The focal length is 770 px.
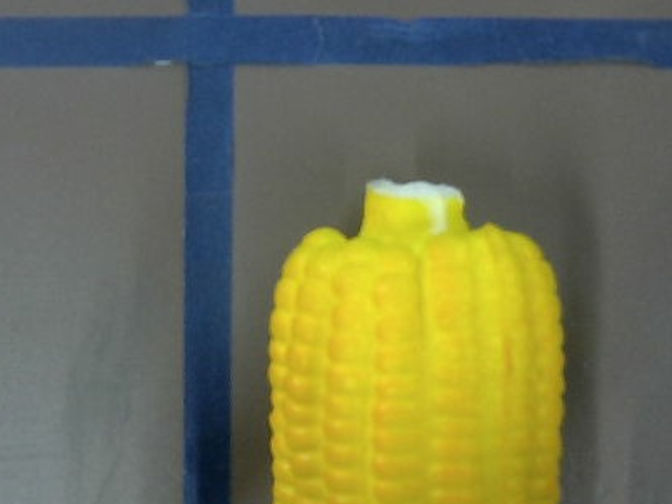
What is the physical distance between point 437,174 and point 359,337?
53mm

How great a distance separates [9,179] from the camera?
15.9 centimetres

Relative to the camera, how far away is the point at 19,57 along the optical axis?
15.8 cm

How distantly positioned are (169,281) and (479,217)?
0.066 meters

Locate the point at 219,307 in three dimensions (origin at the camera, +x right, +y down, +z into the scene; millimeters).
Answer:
(-24, 12, 161)

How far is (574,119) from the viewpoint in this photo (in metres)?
0.163

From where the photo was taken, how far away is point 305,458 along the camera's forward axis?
0.125 metres

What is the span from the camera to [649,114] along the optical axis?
0.535 ft

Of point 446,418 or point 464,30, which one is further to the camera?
point 464,30

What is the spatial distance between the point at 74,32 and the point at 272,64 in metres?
0.041

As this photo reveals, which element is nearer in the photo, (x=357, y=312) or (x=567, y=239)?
(x=357, y=312)

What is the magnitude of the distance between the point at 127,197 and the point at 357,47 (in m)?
0.056

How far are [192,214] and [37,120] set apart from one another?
3.7 cm

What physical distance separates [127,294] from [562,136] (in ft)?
0.315

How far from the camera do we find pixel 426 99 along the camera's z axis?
0.530 ft

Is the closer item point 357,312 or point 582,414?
point 357,312

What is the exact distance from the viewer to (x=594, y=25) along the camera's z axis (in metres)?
0.162

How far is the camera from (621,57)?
0.534ft

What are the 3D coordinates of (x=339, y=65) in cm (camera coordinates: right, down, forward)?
(0.1, -3.8, 16.1)

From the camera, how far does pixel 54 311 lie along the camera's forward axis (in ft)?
0.525

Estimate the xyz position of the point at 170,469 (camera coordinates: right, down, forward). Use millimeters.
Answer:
(-35, 46, 162)
